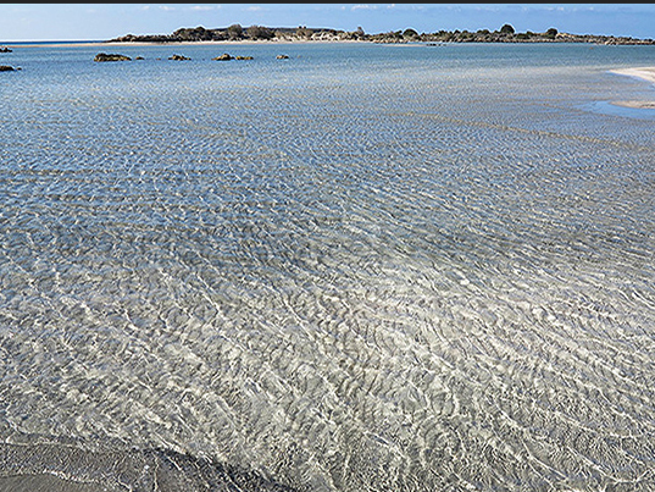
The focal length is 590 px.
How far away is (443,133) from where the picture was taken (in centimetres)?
1740

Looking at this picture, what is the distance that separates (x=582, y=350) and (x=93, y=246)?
6705mm

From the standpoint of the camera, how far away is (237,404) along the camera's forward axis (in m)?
5.18

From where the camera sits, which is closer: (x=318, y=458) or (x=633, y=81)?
(x=318, y=458)

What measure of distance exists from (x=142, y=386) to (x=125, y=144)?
11937mm

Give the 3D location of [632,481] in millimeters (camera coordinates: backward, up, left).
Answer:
(-4275, -1718, -2226)

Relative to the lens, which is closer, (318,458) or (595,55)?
(318,458)

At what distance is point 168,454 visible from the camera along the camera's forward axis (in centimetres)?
460

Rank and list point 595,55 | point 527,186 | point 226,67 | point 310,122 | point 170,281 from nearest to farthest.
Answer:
point 170,281 → point 527,186 → point 310,122 → point 226,67 → point 595,55

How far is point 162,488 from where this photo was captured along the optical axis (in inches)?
168

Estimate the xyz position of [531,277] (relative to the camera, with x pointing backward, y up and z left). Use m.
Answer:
(-7.49, -0.40, -2.60)

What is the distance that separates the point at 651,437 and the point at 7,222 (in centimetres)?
944

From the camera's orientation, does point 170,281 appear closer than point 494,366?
No

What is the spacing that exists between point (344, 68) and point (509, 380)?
160 feet

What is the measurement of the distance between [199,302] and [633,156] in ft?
38.7

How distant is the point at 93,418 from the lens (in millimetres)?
5003

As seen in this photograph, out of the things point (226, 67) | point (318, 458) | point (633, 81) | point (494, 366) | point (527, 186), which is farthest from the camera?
point (226, 67)

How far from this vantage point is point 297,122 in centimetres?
1948

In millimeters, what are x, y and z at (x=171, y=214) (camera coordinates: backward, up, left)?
(-10086, 537, 2640)

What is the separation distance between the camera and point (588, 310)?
6.66 meters

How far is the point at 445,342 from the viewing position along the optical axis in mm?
6103

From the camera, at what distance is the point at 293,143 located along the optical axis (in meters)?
16.0

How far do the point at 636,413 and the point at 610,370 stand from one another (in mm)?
635
